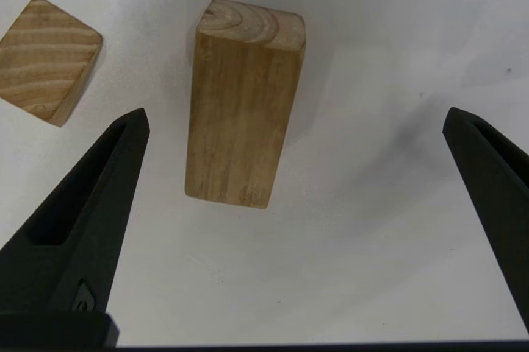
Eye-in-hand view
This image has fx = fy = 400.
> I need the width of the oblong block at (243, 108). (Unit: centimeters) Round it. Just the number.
3
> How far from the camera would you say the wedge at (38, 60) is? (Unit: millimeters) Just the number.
128
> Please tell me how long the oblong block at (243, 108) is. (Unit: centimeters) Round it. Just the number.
7
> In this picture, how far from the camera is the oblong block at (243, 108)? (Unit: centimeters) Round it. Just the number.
11
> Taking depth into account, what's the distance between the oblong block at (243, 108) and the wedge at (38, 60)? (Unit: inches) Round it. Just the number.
3
